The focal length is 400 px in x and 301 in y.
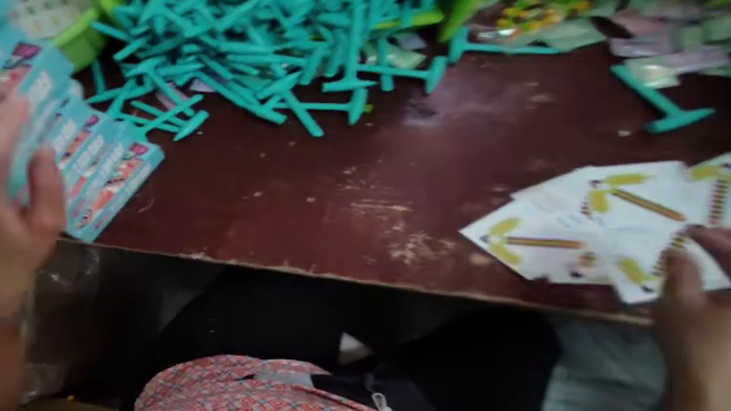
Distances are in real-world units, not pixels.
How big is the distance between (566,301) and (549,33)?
415mm

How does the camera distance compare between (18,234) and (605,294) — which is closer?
(18,234)

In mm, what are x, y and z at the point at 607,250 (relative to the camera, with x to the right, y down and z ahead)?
(226, 69, 544)

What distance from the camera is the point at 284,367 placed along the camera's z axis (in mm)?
389

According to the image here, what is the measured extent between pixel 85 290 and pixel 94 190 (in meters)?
0.39

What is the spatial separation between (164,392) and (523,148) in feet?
1.74

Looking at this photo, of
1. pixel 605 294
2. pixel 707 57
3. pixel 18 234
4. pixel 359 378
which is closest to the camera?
pixel 18 234

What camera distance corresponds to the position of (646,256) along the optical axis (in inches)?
21.40

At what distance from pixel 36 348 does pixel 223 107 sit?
0.58m

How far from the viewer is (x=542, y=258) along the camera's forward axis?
1.711 feet

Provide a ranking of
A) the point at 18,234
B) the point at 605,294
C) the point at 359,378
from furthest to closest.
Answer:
the point at 605,294 > the point at 359,378 > the point at 18,234

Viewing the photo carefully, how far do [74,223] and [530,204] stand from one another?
0.51 metres

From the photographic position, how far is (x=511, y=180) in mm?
561

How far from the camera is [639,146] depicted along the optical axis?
0.61m

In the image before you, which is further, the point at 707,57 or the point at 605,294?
the point at 707,57

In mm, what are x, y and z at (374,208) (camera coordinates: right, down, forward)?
(7, 5, 510)

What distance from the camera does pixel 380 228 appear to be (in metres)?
0.50

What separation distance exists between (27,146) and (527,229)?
1.712 feet

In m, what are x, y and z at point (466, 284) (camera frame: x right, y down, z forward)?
(0.099, 0.114, 0.496)

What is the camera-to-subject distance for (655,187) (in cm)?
59.1

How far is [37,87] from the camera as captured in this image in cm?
27.6

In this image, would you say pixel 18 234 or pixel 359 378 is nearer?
pixel 18 234

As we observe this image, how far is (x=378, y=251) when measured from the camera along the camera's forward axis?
0.49 meters
